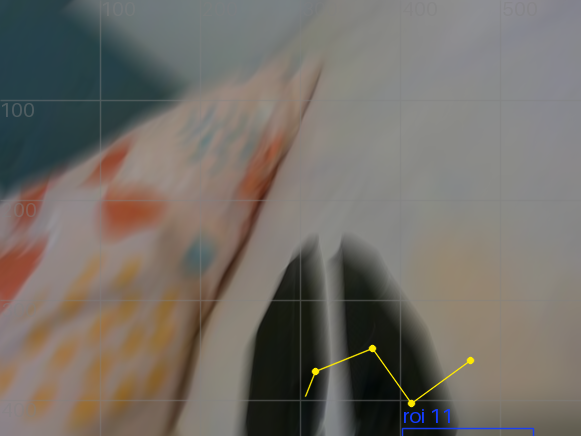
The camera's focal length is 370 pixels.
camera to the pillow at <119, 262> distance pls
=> About 25.3 centimeters.
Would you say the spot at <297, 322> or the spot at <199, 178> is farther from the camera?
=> The spot at <199, 178>.
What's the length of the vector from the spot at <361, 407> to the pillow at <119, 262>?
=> About 22.3 centimeters.
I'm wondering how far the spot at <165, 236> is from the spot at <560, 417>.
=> About 24.3 centimeters.
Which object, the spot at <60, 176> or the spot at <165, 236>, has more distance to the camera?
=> The spot at <60, 176>.
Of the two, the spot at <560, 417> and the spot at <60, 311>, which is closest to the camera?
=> The spot at <560, 417>.
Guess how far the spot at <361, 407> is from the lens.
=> About 7.3 centimeters.
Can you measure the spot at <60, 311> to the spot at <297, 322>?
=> About 21.8 centimeters.
